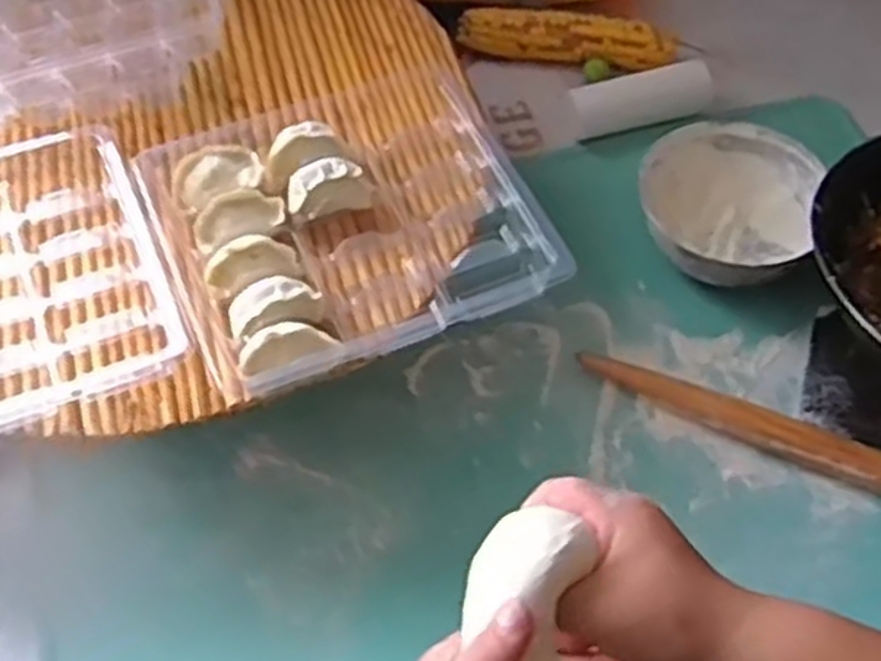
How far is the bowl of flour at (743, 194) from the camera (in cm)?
73.4
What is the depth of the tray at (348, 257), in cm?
58.7
